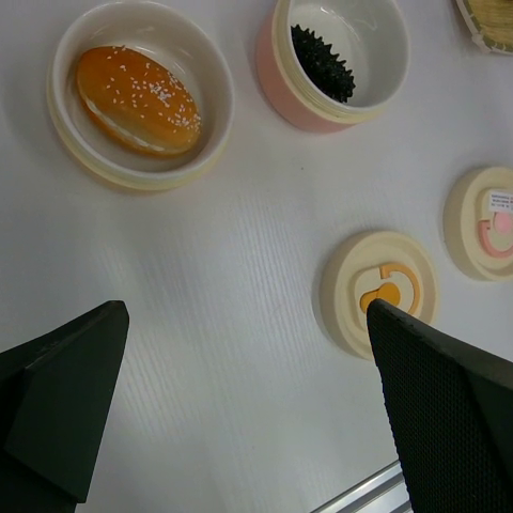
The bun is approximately 53 millimeters in width.
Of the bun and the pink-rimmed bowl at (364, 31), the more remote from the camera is the pink-rimmed bowl.
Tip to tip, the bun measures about 83 millimeters.
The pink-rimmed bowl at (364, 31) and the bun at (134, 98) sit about 219 millimeters from each other.
